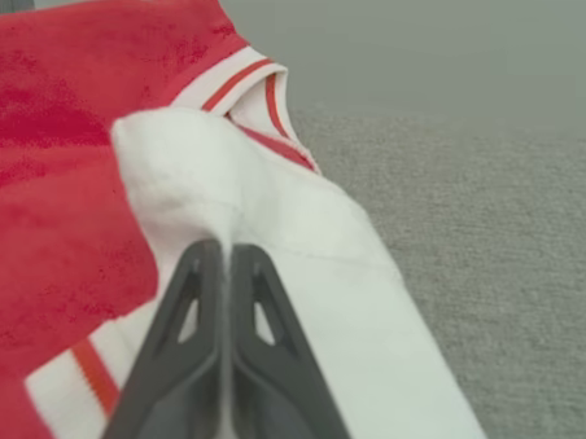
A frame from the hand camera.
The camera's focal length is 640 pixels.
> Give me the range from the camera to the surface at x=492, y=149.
24.1 centimeters
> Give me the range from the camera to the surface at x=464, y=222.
20.3 centimeters
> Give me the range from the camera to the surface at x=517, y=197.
21.8 centimeters
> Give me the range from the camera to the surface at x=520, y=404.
15.6 centimeters
